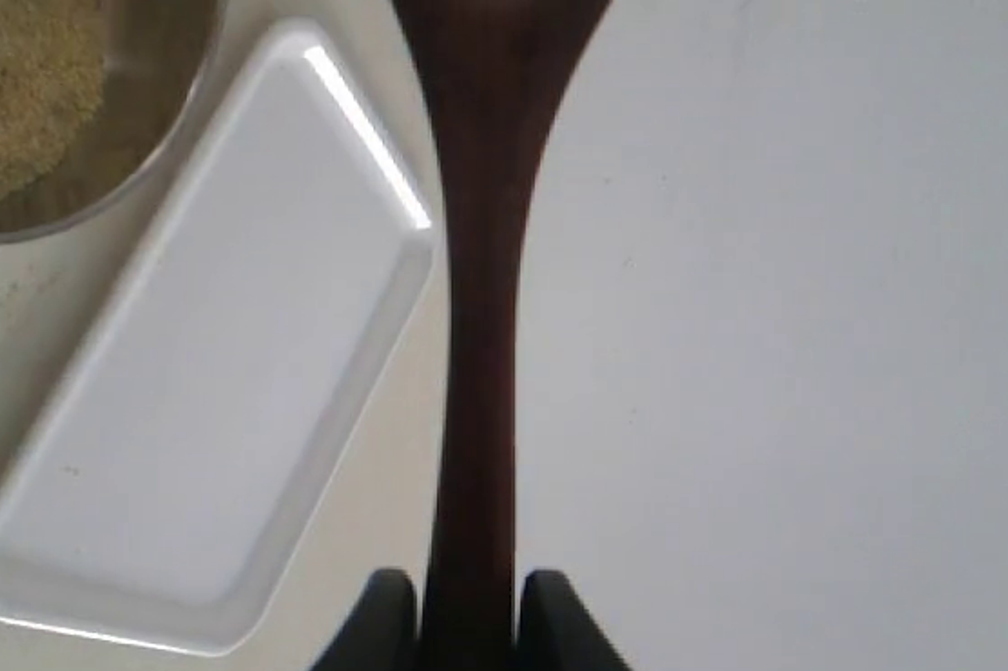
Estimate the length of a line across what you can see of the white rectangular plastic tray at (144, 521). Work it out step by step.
Physical span ≈ 25.8 cm
Opposite edges: (83, 634), (376, 123)
Apparent span = √((376 − 83)² + (634 − 123)²) = 589 px
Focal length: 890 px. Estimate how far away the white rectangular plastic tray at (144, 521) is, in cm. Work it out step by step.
Distance from the camera = focal length × physical span / apparent span = 890 × 25.8 / 589 = 39.0 cm
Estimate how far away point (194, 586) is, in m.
0.42
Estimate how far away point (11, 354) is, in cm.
29.8
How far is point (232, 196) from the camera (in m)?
0.36
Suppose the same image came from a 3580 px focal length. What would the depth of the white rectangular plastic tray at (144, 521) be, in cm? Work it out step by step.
Distance from the camera = focal length × physical span / apparent span = 3580 × 25.8 / 589 = 156.8 cm
